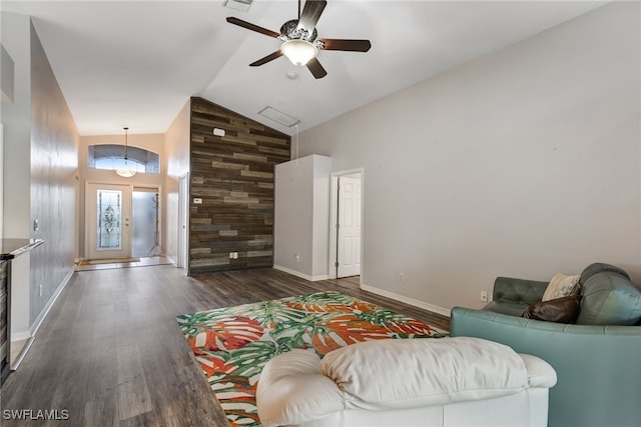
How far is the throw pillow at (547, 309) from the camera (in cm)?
182.8
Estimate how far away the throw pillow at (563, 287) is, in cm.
235.9
